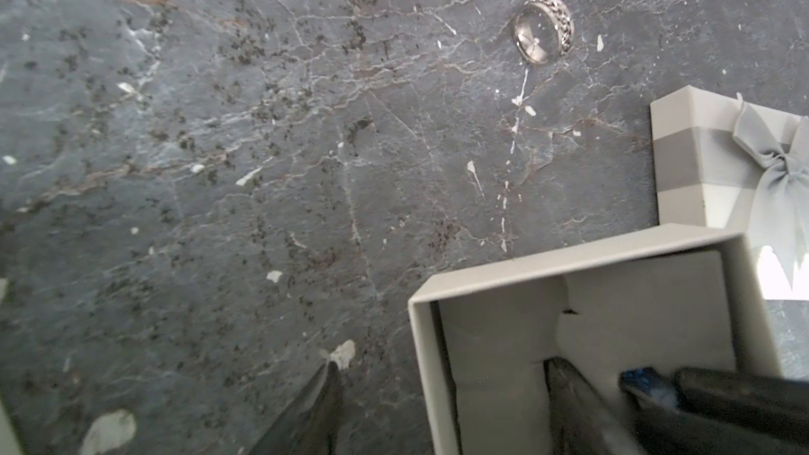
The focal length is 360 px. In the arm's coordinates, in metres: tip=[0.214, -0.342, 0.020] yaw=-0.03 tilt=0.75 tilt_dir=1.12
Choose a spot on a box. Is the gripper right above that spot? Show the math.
Box: at (705, 171)
Where the gripper would land: (434, 376)
Offset right in the image: about 0.091 m
Offset up in the image: about 0.059 m
Image right, in the arm's axes = (cos(yaw), sin(yaw)) = (cos(-0.03), sin(-0.03)) = (1.000, -0.030)
Image up, in the arm's axes = (-sin(yaw), cos(yaw)) = (0.030, 1.000)
Move = offset right * image right + offset up * image up = 0.091 * (1.000, -0.030) + 0.059 * (0.030, 1.000) = (0.093, 0.056) m
New position = tip + move = (0.214, -0.342) + (0.093, 0.056) = (0.307, -0.286) m
Length of the move = sqrt(0.093^2 + 0.056^2) = 0.109 m
Lined up (within 0.02 m)? 0.109 >= 0.02, so no
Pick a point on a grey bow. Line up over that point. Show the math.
Grey bow: at (787, 211)
Where the gripper would land: (434, 376)
Offset right in the image: about 0.131 m
Offset up in the image: about 0.047 m
Image right, in the arm's axes = (cos(yaw), sin(yaw)) = (cos(-0.03), sin(-0.03)) = (1.000, -0.030)
Image up, in the arm's axes = (-sin(yaw), cos(yaw)) = (0.030, 1.000)
Move = offset right * image right + offset up * image up = 0.131 * (1.000, -0.030) + 0.047 * (0.030, 1.000) = (0.132, 0.043) m
New position = tip + move = (0.214, -0.342) + (0.132, 0.043) = (0.346, -0.299) m
Length of the move = sqrt(0.132^2 + 0.043^2) = 0.139 m
Already lined up (within 0.02 m)? 0.139 >= 0.02, so no
